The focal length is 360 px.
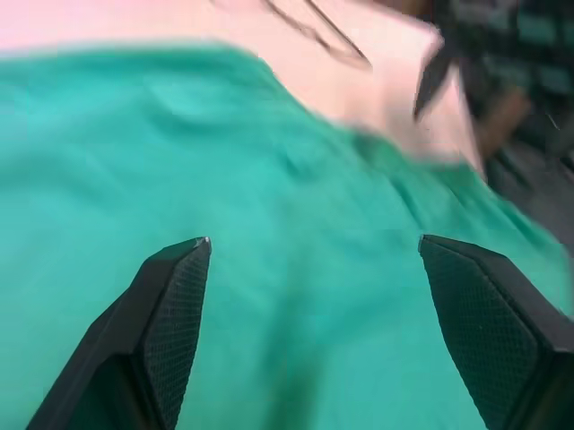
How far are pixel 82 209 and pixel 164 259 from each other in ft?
0.34

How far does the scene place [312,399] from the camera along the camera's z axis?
0.13 m

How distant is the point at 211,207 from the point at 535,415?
0.485 feet

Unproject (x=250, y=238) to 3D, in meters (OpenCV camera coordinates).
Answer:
(-0.017, 0.011, 0.170)

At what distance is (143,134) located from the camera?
0.20 m

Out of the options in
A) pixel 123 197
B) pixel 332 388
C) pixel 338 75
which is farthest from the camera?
pixel 338 75

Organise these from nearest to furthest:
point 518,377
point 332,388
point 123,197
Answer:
point 518,377 → point 332,388 → point 123,197

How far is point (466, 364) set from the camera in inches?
3.09

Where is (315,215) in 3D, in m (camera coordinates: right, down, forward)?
(0.015, 0.000, 0.190)

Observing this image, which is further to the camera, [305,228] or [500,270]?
[305,228]

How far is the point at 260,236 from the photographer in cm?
17.2

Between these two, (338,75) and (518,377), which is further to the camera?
(338,75)

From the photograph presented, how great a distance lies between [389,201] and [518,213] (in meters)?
0.10

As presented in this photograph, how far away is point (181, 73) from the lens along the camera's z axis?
24.1 cm

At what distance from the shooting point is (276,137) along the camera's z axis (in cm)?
22.5

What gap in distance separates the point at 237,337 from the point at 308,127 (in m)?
0.15

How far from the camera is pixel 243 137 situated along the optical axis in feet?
0.71

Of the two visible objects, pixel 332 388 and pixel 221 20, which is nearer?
pixel 332 388

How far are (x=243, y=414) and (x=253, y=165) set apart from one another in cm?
13.0

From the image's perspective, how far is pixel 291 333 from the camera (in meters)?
0.14

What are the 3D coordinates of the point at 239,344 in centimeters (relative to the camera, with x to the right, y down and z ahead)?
(-1.8, 4.9, 13.3)

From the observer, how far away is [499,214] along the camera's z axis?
0.783 feet

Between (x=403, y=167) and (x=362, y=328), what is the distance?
0.435 feet
